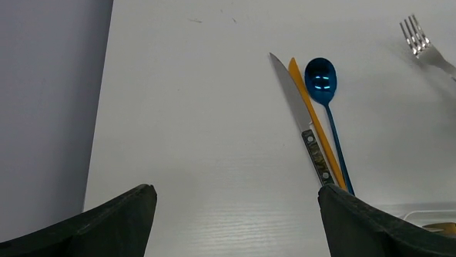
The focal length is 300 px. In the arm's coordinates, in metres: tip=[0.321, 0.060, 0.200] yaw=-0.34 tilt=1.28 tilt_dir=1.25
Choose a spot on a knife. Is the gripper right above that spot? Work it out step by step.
Knife: pixel (296, 105)
Spot straight below the gripper: (257, 238)
Error right in the picture ≈ 0.052 m
Error up in the picture ≈ 0.156 m
Picture right, in the arm's axes = (cos(yaw), sin(yaw)) = (cos(-0.34), sin(-0.34)) = (0.943, -0.333)
Picture up, in the arm's axes = (-sin(yaw), cos(yaw)) = (0.333, 0.943)
Move = error right × picture right + error up × picture up = 0.052 × (0.943, -0.333) + 0.156 × (0.333, 0.943) = (0.101, 0.130) m
Target = tip + move = (0.321, 0.060) + (0.101, 0.130) = (0.422, 0.190) m
Distance to move = √(0.101² + 0.130²) = 0.165 m
Lined up (within 0.02 m)? 0.165 ≥ 0.02, so no
